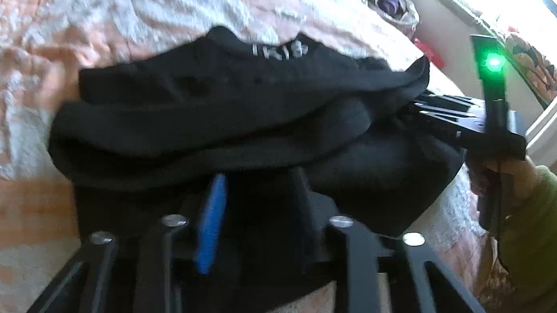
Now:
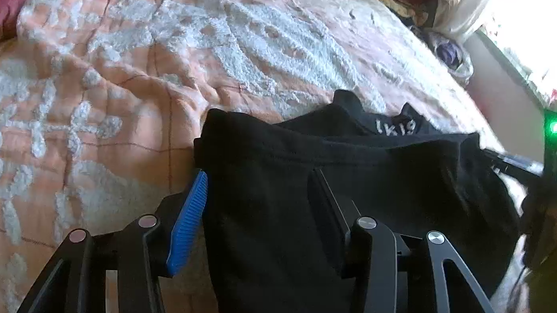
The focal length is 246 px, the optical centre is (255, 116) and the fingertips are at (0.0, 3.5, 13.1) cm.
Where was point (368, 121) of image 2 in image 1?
[240, 46]
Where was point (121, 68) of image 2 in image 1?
[43, 46]
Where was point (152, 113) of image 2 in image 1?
[58, 67]
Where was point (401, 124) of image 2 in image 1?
[284, 46]
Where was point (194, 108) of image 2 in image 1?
[85, 57]
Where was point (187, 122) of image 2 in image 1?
[79, 66]
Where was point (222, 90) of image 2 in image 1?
[113, 44]
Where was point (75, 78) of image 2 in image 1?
[11, 59]
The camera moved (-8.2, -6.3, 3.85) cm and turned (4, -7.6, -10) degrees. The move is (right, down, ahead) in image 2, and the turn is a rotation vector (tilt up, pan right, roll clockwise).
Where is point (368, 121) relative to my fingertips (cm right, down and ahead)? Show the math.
Same point in image 1: (240, 46)
Lens distortion: too large to triangulate
Depth: about 22.9 cm
Right of the camera: about 11.3 cm
Down from the camera: about 0.5 cm
Offset = (right, down, depth) - fingertips = (11.3, 0.5, 22.9) - (0.0, 3.5, 13.1) = (11.3, -3.0, 9.8) cm
If I closed now, would that point be between the fingertips? no
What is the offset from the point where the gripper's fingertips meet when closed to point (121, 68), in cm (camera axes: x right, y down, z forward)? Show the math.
Same point in image 1: (43, 46)
Lens distortion: too large to triangulate
Depth: about 19.3 cm
Right of the camera: about -11.9 cm
Down from the camera: about -4.3 cm
Offset = (right, down, depth) - fingertips = (-11.9, -4.3, 19.3) - (0.0, 3.5, 13.1) = (-11.9, -7.8, 6.2) cm
If I closed now, would that point be between the fingertips? no
